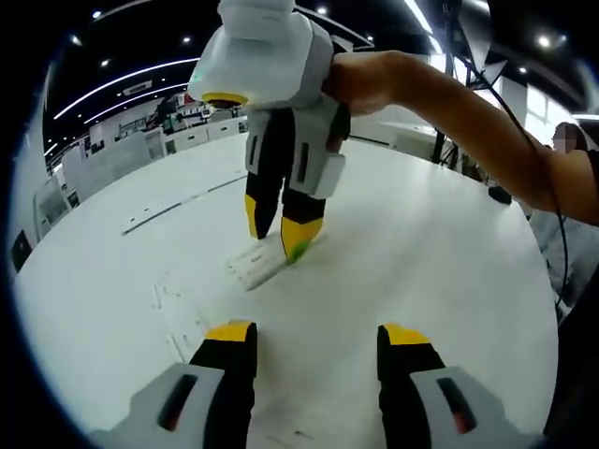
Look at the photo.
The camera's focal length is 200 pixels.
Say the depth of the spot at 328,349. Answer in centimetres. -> Somewhere near 11.7 centimetres.
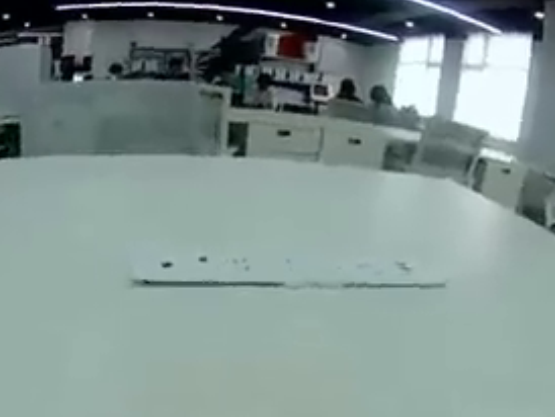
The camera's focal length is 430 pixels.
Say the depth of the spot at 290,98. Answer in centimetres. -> Somewhere near 593.9 centimetres.
